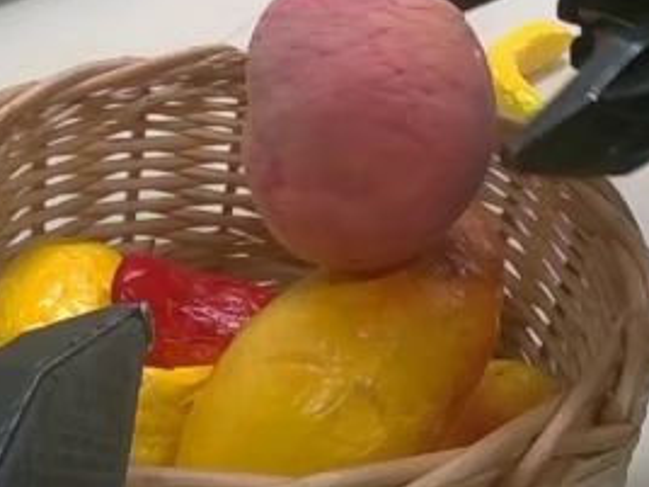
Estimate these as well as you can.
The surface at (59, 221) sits 12 in from the camera.
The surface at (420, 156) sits 8 in from the camera.
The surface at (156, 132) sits 12 in from the camera.
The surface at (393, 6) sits 8 in from the camera.
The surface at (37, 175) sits 11 in from the camera.
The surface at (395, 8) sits 8 in from the camera.
